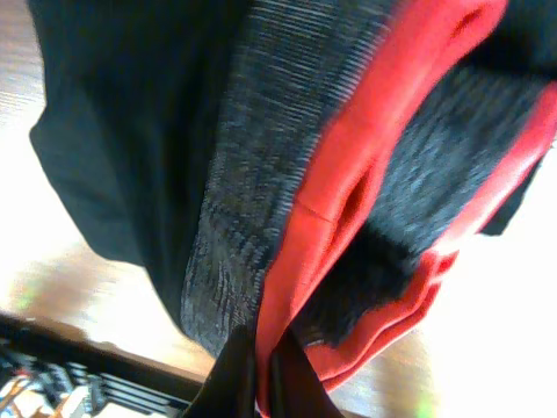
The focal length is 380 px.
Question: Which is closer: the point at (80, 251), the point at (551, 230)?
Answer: the point at (551, 230)

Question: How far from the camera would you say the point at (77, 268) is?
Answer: roughly 0.337 meters

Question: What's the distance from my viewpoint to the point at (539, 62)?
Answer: roughly 0.160 meters

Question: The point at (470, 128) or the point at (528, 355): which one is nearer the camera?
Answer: the point at (470, 128)

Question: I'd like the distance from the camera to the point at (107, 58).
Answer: roughly 0.200 meters

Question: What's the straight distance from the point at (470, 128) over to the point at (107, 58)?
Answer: roughly 0.182 meters

